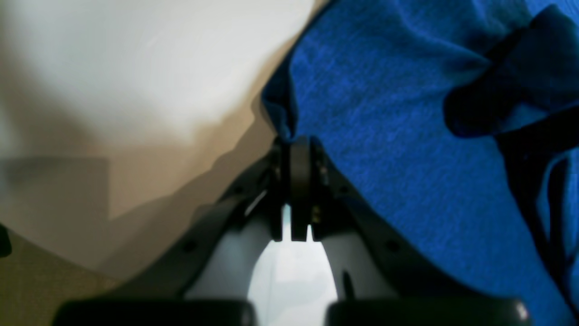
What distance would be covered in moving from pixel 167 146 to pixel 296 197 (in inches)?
2.43

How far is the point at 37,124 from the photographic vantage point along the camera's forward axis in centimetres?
9.5

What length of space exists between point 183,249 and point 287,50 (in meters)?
0.10

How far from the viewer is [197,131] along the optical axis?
11.2cm

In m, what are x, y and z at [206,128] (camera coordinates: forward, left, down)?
(0.113, 0.040, -0.017)

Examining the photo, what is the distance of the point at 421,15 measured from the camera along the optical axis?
14.4 centimetres

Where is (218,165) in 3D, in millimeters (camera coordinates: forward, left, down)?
(115, 35, 0)

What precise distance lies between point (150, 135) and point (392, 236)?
103 millimetres

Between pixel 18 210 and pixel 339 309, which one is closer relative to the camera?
pixel 339 309

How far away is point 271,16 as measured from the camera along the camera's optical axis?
0.387 feet

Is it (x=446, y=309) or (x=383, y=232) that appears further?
(x=383, y=232)

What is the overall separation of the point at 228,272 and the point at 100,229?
71 mm

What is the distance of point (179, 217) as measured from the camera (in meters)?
0.11

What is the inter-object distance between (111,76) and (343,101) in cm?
10.8

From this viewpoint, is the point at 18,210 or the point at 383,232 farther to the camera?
the point at 18,210

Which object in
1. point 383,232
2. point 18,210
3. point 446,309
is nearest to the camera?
point 446,309

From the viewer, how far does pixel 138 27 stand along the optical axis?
10.1 cm

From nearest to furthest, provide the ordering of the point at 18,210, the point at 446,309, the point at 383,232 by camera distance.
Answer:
1. the point at 446,309
2. the point at 383,232
3. the point at 18,210

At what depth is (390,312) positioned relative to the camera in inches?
1.53

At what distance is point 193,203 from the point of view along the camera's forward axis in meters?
0.11

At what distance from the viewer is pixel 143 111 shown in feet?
0.34

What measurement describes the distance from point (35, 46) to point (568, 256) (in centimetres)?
32.8

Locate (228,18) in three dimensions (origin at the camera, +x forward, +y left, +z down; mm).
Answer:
(110, 29, -66)
